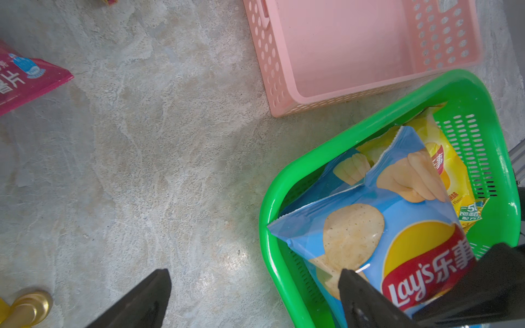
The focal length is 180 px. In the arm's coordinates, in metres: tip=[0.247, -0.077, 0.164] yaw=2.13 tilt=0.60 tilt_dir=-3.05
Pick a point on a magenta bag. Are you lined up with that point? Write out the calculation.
Magenta bag: pixel (39, 73)
Going straight down, the gripper lands at: (222, 218)
Gap right in the image ~ -0.164 m
Gap up in the image ~ 0.134 m
Image right, in the arm's axes = (cos(yaw), sin(yaw)) = (cos(2.13), sin(2.13)) = (-0.531, 0.848)
Image up, in the arm's axes = (-sin(yaw), cos(yaw)) = (-0.848, -0.531)
Move = gap right * image right + gap up * image up = -0.164 * (-0.531, 0.848) + 0.134 * (-0.848, -0.531) = (-0.027, -0.210) m
New position = tip + move = (0.247, -0.077) + (-0.027, -0.210) = (0.220, -0.287) m
Length of the move = sqrt((-0.027)**2 + (-0.210)**2) = 0.212 m
Lined up (within 0.02 m)? 0.212 >= 0.02, so no
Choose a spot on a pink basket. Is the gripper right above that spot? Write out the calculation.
Pink basket: pixel (338, 50)
Going straight down, the gripper lands at: (222, 218)
Gap right in the image ~ 0.180 m
Gap up in the image ~ 0.240 m
Image right, in the arm's axes = (cos(yaw), sin(yaw)) = (cos(2.13), sin(2.13)) = (-0.531, 0.848)
Image up, in the arm's axes = (-sin(yaw), cos(yaw)) = (-0.848, -0.531)
Move = gap right * image right + gap up * image up = 0.180 * (-0.531, 0.848) + 0.240 * (-0.848, -0.531) = (-0.299, 0.025) m
New position = tip + move = (0.247, -0.077) + (-0.299, 0.025) = (-0.052, -0.052) m
Length of the move = sqrt((-0.299)**2 + 0.025**2) = 0.300 m
Lined up (within 0.02 m)? 0.300 >= 0.02, so no
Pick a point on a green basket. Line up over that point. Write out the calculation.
Green basket: pixel (467, 121)
Going straight down, the gripper lands at: (222, 218)
Gap right in the image ~ 0.347 m
Gap up in the image ~ 0.126 m
Image right, in the arm's axes = (cos(yaw), sin(yaw)) = (cos(2.13), sin(2.13)) = (-0.531, 0.848)
Image up, in the arm's axes = (-sin(yaw), cos(yaw)) = (-0.848, -0.531)
Move = gap right * image right + gap up * image up = 0.347 * (-0.531, 0.848) + 0.126 * (-0.848, -0.531) = (-0.291, 0.227) m
New position = tip + move = (0.247, -0.077) + (-0.291, 0.227) = (-0.044, 0.150) m
Length of the move = sqrt((-0.291)**2 + 0.227**2) = 0.369 m
Already lined up (within 0.02 m)? 0.369 >= 0.02, so no
